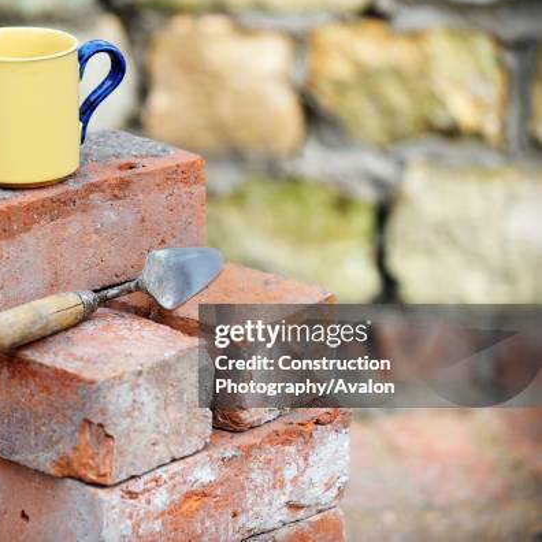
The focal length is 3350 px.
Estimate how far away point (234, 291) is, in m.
2.32
